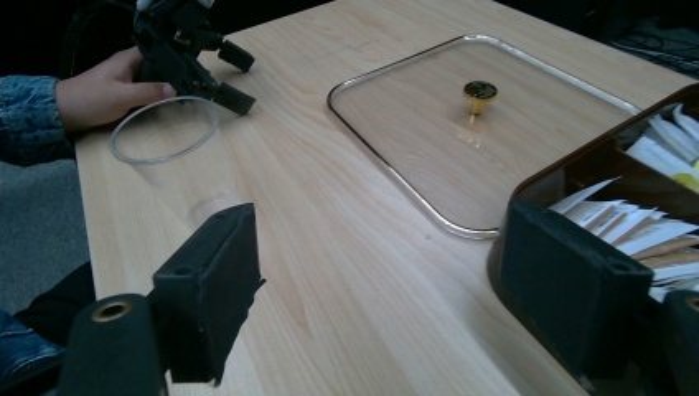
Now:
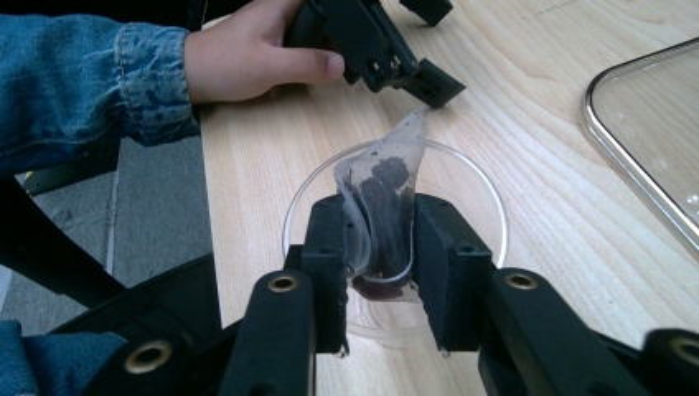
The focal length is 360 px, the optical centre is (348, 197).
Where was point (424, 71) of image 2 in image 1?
[223, 89]
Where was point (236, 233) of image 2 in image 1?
[102, 203]
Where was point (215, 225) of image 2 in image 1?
[85, 202]
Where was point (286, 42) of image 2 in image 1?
[134, 81]
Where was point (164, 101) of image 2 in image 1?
[40, 126]
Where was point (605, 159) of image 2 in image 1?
[338, 127]
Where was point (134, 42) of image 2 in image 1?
[13, 85]
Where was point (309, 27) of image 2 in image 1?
[149, 69]
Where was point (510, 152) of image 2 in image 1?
[287, 132]
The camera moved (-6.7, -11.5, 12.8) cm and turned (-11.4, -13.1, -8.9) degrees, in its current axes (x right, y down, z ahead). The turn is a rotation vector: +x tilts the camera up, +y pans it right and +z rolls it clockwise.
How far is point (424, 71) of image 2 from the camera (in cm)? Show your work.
In image 1: (223, 89)
Lens distortion: small
Without the rotation = (223, 89) rotated by (11.4, 13.1, 8.9) degrees = (327, -1)
Disparity in x = 327 - 424 = -97 px
Pixels from centre = 327 - 348 = -21 px
Depth = (focal length · move right - pixels from centre · move ahead) / disparity = (360 · (-6.7) - (-21) · 12.8) / (-97) = (-2412 - (-268.8)) / (-97) = -2143.2 / (-97) = 22.1 cm
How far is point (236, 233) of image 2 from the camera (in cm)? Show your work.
In image 1: (102, 203)
Lens distortion: small
Without the rotation = (102, 203) rotated by (11.4, 13.1, 8.9) degrees = (211, 105)
Disparity in y = 105 - 233 = -128 px
Pixels from centre = 105 - 197 = -92 px
Depth = (focal length · move down - pixels from centre · move ahead) / disparity = (360 · (-11.5) - (-92) · 12.8) / (-128) = (-4140 - (-1177.6)) / (-128) = -2962.4 / (-128) = 23.1 cm
